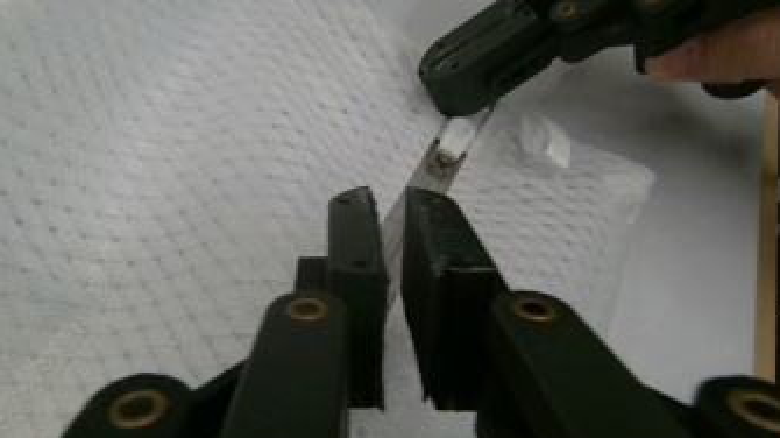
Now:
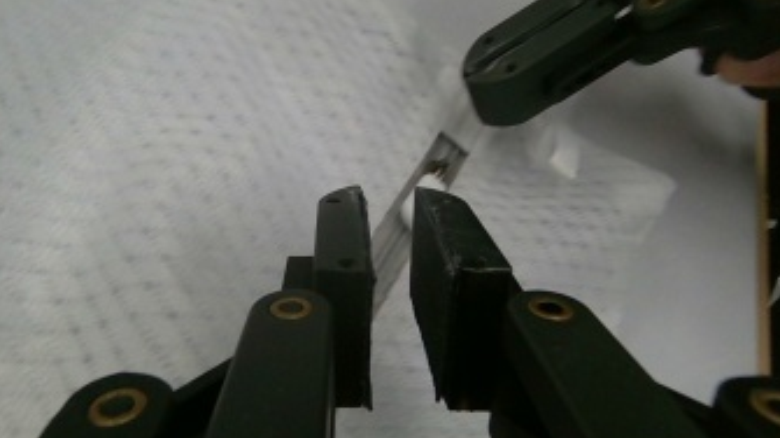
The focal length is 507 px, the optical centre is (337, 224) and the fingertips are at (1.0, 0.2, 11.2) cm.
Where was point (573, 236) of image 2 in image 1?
[567, 229]
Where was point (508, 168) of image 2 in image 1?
[505, 165]
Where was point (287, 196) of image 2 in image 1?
[308, 195]
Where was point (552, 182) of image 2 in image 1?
[547, 176]
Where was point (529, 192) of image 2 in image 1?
[527, 186]
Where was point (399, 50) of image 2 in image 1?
[393, 69]
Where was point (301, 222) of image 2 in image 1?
[320, 218]
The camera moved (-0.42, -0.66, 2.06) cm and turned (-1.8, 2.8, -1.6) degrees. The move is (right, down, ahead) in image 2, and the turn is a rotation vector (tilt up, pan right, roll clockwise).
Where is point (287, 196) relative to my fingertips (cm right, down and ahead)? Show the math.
In image 1: (308, 195)
Lens distortion: small
Corrected for the turn = (308, 195) rotated by (1.8, -2.8, 1.6) degrees = (284, 178)
Disparity in y = 178 - 196 = -18 px
Pixels from centre = 178 - 224 = -46 px
Depth = (focal length * move down - pixels from centre * move ahead) / disparity = (507 * (-0.66) - (-46) * 2.06) / (-18) = (-334.62 - (-94.76)) / (-18) = -239.86 / (-18) = 13.3 cm
Right of the camera = (x - centre x) * depth / focal length = (287 - 337) * 13.3 / 507 = -1.3 cm
Down from the camera = (y - centre y) * depth / focal length = (196 - 224) * 13.3 / 507 = -0.7 cm
Offset = (right, down, depth) - fingertips = (-1.3, -0.7, 13.3) - (1.0, 0.2, 11.2) = (-2.3, -0.9, 2.1) cm
Would closing now pinch that exact spot? no
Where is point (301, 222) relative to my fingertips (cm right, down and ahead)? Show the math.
In image 1: (320, 218)
Lens distortion: small
Corrected for the turn = (320, 218) rotated by (1.8, -2.8, 1.6) degrees = (296, 201)
Disparity in y = 201 - 222 = -21 px
Pixels from centre = 201 - 224 = -23 px
Depth = (focal length * move down - pixels from centre * move ahead) / disparity = (507 * (-0.66) - (-23) * 2.06) / (-21) = (-334.62 - (-47.38)) / (-21) = -287.24 / (-21) = 13.7 cm
Right of the camera = (x - centre x) * depth / focal length = (301 - 337) * 13.7 / 507 = -1.0 cm
Down from the camera = (y - centre y) * depth / focal length = (222 - 224) * 13.7 / 507 = -0.1 cm
Offset = (right, down, depth) - fingertips = (-1.0, -0.1, 13.7) - (1.0, 0.2, 11.2) = (-2.0, -0.3, 2.5) cm
Would closing now pinch that exact spot? no
